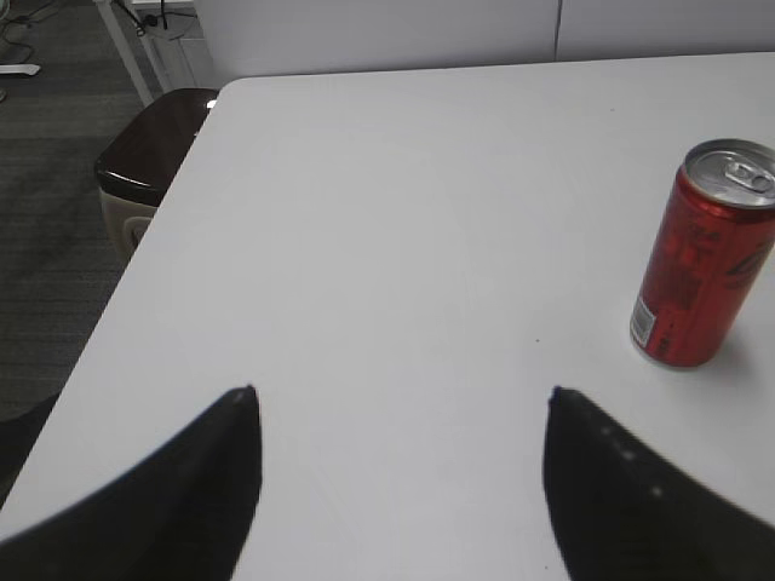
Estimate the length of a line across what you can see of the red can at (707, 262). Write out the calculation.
Actual size: about 13.9 cm
Edge pixels: (674, 365), (746, 142)
Size in pixels = sqrt((746 - 674)^2 + (365 - 142)^2) = 234 px
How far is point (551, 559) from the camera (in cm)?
30.9
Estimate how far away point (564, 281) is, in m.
0.44
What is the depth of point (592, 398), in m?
0.37
